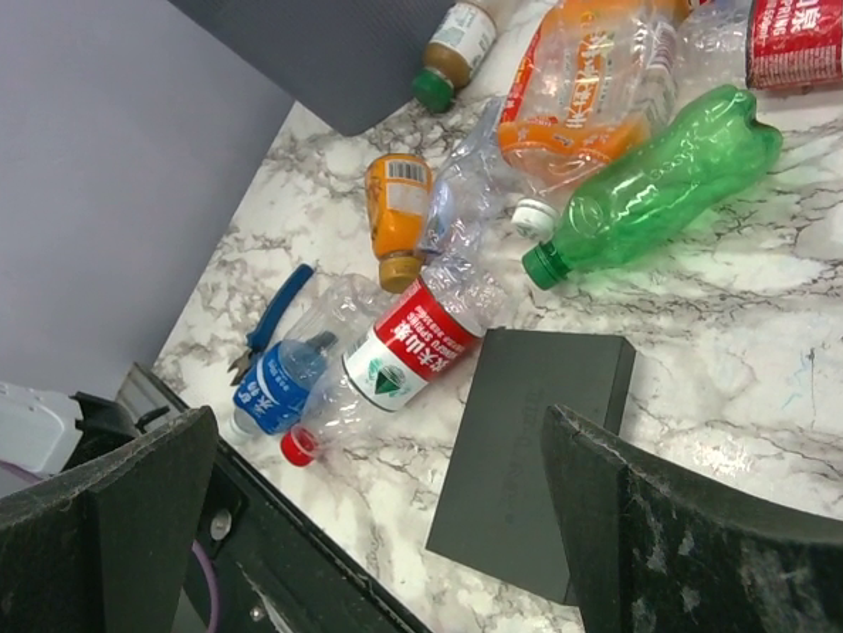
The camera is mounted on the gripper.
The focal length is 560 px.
Right or left: which direction should I push the green bottle @ (713,152) to close its gap with the photo's centre line?
A) right
B) left
B
Suppose the robot is aiming for the green bottle @ (713,152) but is positioned above the red cap @ (297,446) by mistake. To fix this, should it move right or left?
A) left
B) right
B
With a depth crop keeping only points closer than some threshold, which of the green bottle @ (713,152) or the red cap @ (297,446) could be kept while the other is removed?
A) the green bottle
B) the red cap
A
Which of the blue-capped bottle @ (271,393) or the green bottle @ (713,152) could the wrist camera touch with a longer straight move?
A) the green bottle
B) the blue-capped bottle
B
